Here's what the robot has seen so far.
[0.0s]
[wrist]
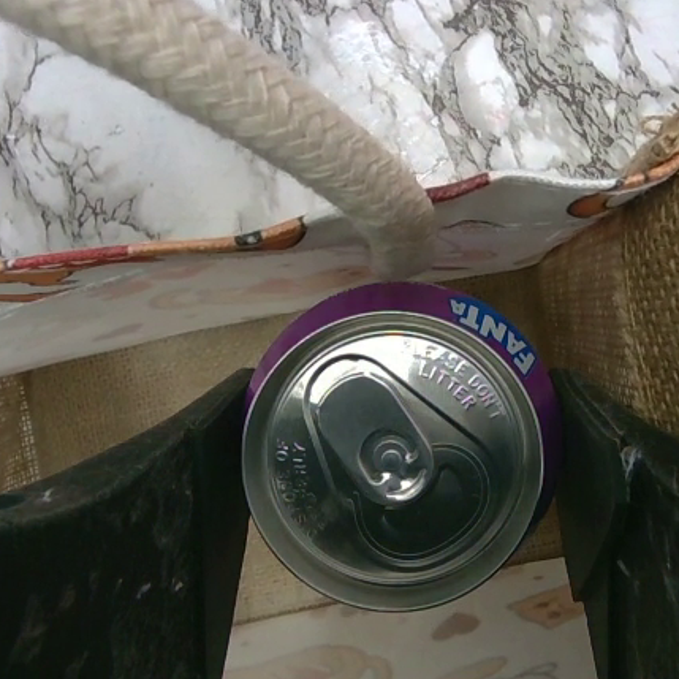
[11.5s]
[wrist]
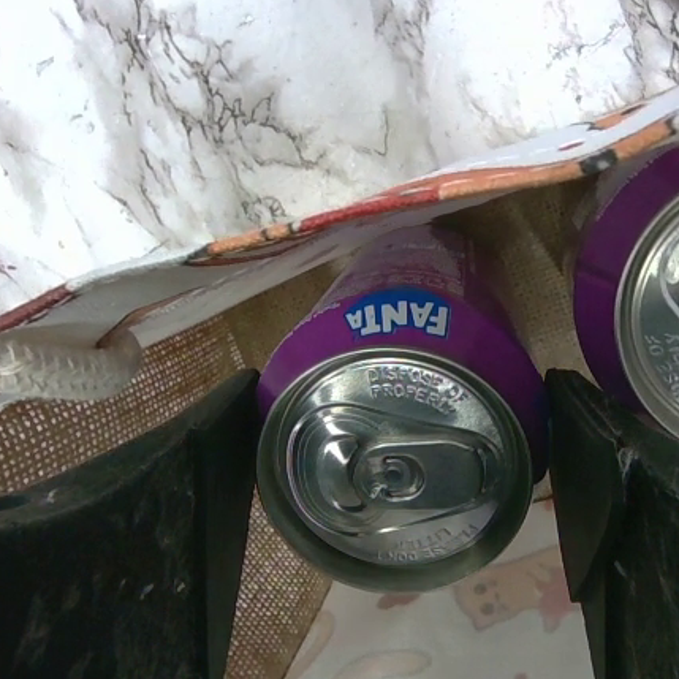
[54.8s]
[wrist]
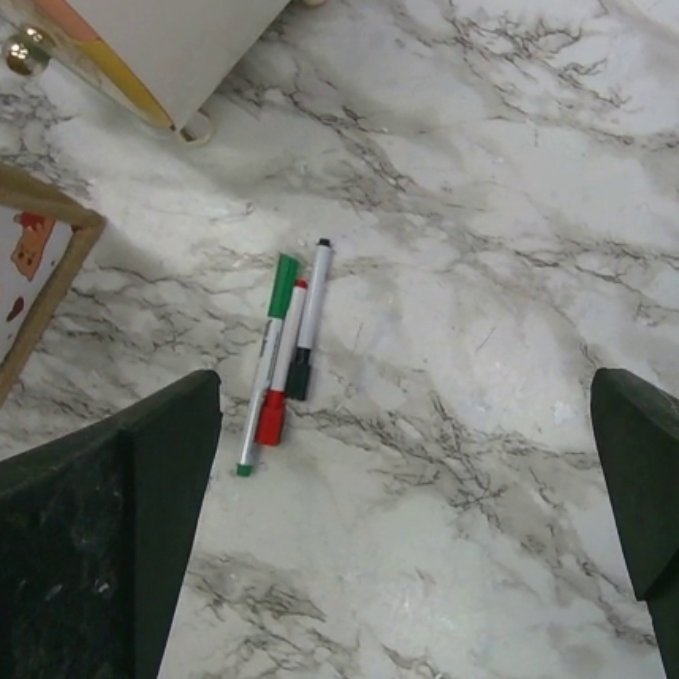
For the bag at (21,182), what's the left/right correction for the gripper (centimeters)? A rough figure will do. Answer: From here, 21 cm to the left.
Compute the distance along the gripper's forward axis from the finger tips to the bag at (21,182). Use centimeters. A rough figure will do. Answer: 18 cm in the pointing direction.
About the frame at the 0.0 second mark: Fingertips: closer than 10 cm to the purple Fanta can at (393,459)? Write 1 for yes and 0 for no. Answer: 1
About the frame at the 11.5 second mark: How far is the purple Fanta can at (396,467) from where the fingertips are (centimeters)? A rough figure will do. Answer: About 4 cm straight-line.
